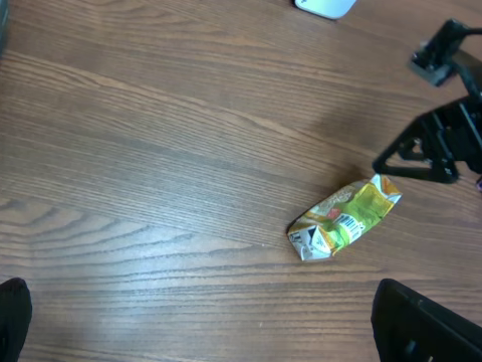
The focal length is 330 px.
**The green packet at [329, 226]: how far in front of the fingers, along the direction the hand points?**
21.7 cm.

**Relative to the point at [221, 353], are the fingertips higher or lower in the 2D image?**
Higher.

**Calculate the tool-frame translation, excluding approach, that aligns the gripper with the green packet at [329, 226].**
14.2 cm to the right, 12.2 cm down.

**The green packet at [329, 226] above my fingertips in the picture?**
Yes.

